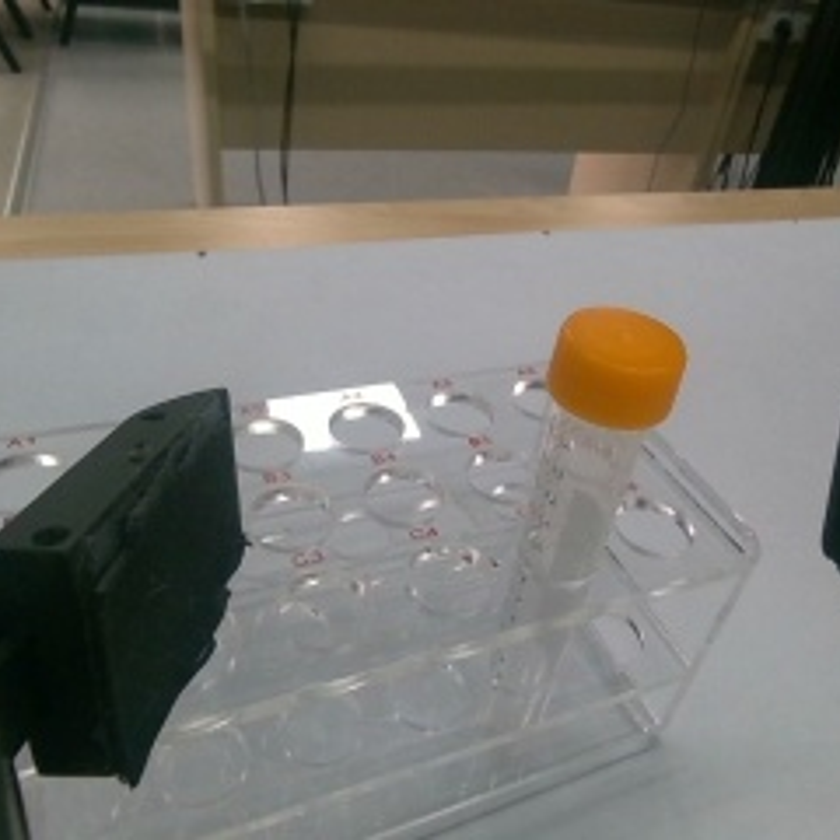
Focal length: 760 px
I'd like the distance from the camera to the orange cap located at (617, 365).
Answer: approx. 11.7 cm
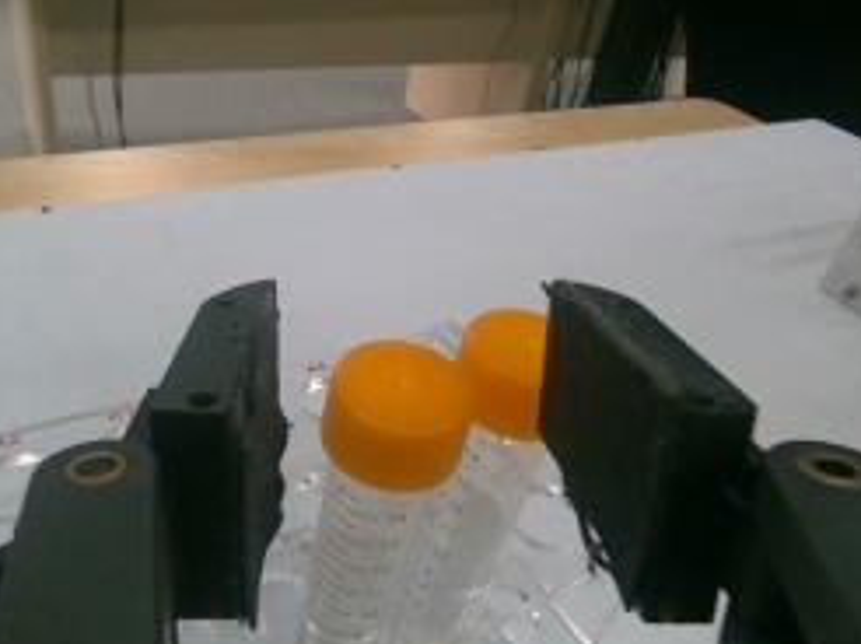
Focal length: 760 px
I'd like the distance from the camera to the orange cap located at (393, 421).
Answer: approx. 10.2 cm
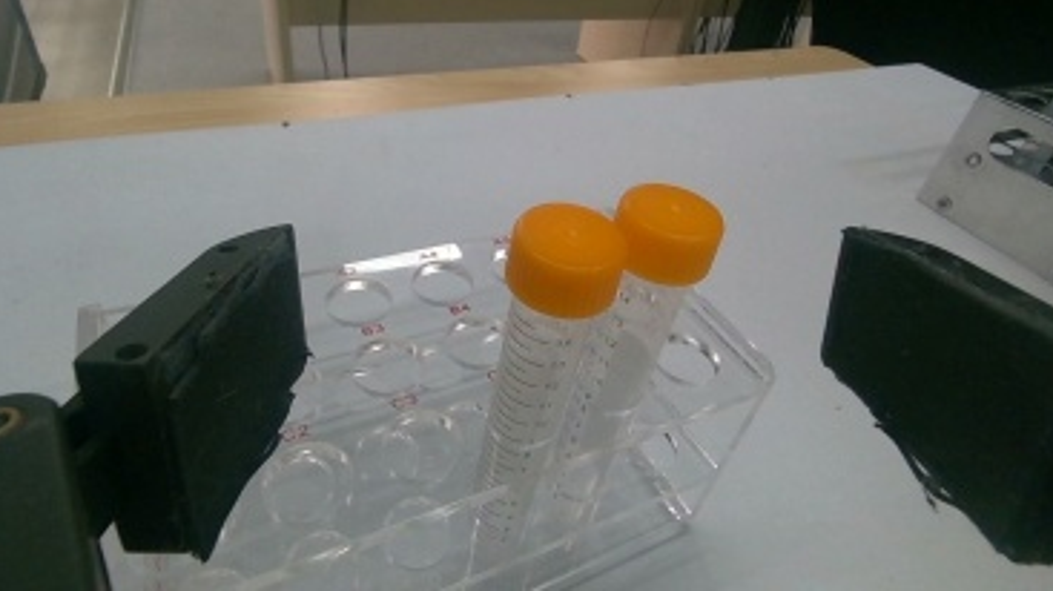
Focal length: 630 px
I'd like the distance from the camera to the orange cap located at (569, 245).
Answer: approx. 10.9 cm
